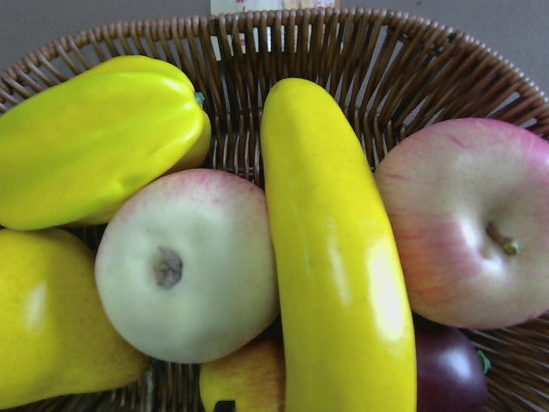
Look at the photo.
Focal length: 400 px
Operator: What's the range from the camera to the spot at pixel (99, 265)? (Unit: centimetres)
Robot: 14.6 centimetres
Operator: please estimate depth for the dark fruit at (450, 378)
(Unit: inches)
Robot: 6.2 inches
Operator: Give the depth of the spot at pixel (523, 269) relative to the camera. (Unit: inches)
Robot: 5.3 inches
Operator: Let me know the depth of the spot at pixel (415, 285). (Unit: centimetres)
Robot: 14.2 centimetres
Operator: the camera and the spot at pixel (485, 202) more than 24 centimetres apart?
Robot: No
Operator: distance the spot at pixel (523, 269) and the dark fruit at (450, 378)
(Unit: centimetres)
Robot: 5.4 centimetres
